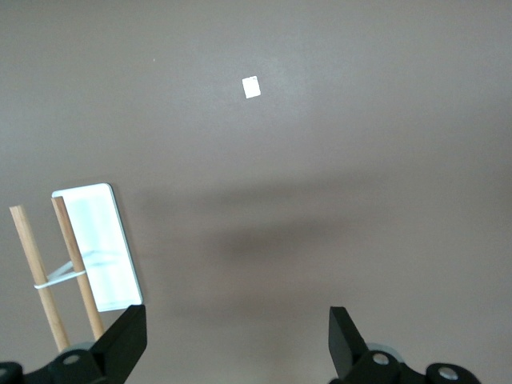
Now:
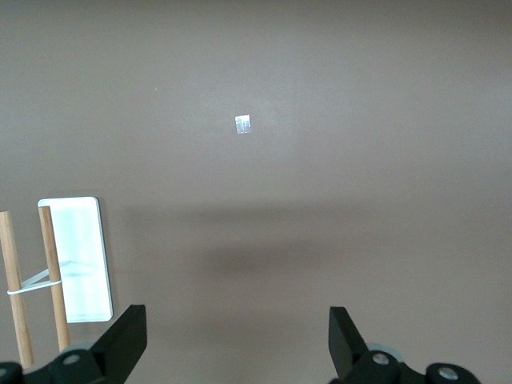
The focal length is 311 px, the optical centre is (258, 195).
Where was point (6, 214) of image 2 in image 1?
[19, 208]
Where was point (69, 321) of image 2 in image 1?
[100, 310]
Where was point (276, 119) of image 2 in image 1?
[287, 77]
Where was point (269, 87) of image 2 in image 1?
[275, 42]
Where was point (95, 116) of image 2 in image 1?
[95, 97]
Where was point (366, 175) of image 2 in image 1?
[390, 127]
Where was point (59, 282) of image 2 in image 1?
[84, 272]
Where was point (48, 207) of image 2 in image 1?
[61, 198]
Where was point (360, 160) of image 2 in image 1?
[382, 111]
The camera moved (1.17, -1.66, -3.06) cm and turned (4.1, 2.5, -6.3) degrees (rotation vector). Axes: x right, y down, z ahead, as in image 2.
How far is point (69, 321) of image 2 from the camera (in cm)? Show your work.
In image 1: (100, 310)
Lens distortion: small
Without the rotation = (100, 310) rotated by (-4.1, -2.5, 6.3) degrees = (64, 319)
Shift in x = 64 - 69 = -5 px, too small to triangulate
Estimated depth ~ 59.5 cm
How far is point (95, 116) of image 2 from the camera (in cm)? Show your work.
In image 1: (95, 97)
Lens distortion: small
Without the rotation = (95, 97) rotated by (-4.1, -2.5, 6.3) degrees = (92, 101)
Shift in y = 101 - 116 = -15 px
Pixels from centre = 101 - 195 = -94 px
Depth = (focal length * move down - pixels from centre * move ahead) / shift = (311 * (-1.66) - (-94) * (-3.06)) / (-15) = (-516.26 - 287.64) / (-15) = -803.9 / (-15) = 53.6 cm
